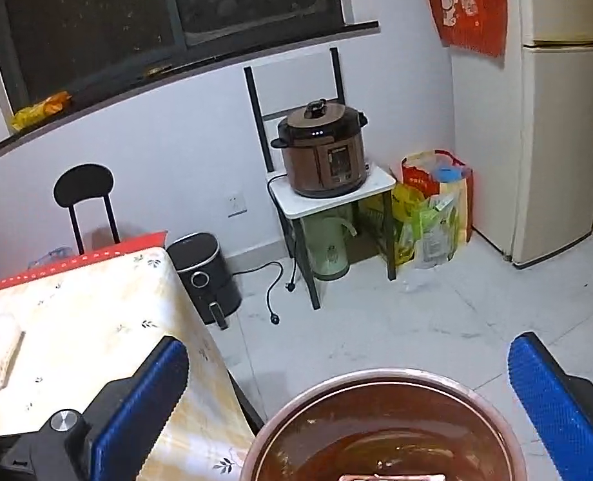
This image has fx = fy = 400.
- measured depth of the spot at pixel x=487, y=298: 1.33 m
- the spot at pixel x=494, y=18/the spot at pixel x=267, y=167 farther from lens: the spot at pixel x=267, y=167
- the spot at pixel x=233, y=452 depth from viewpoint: 0.37 m
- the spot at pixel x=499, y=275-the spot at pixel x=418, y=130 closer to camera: the spot at pixel x=499, y=275
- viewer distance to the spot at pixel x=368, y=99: 1.54 m
